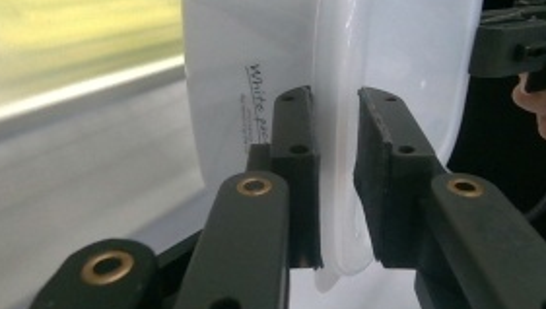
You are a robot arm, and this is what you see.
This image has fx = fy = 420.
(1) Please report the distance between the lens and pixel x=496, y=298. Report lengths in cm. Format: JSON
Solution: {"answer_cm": 5.1}
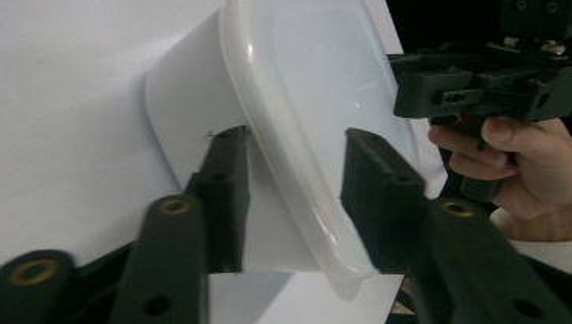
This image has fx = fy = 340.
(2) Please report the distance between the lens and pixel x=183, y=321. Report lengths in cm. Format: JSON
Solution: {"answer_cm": 4.5}
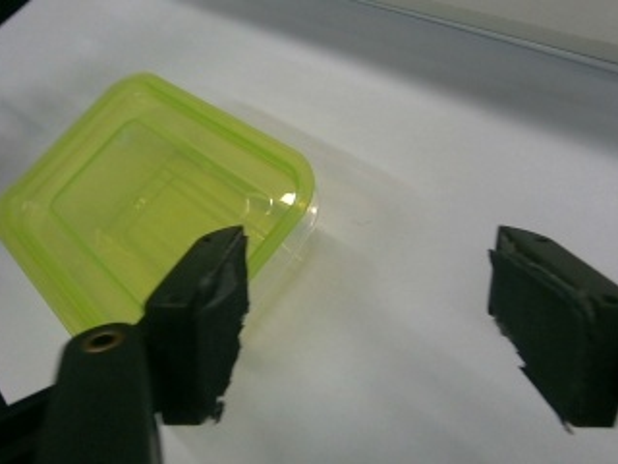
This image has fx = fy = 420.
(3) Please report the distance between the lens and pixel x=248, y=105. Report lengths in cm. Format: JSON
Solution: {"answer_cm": 26.7}
